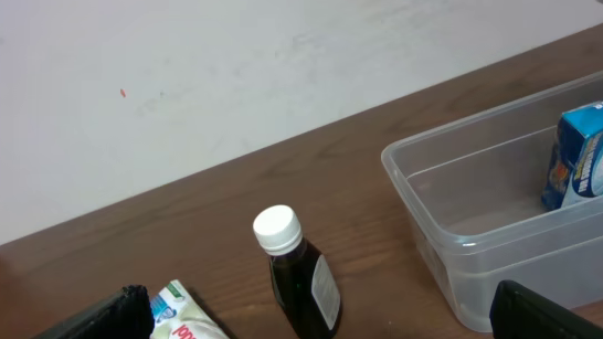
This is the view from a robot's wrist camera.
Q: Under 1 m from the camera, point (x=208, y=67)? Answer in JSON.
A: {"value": true}
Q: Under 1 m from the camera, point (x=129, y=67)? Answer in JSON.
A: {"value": true}
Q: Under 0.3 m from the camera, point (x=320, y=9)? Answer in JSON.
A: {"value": false}
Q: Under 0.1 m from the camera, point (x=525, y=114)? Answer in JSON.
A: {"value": false}
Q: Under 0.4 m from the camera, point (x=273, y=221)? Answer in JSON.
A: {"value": true}
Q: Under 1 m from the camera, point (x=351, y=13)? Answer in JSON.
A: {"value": true}
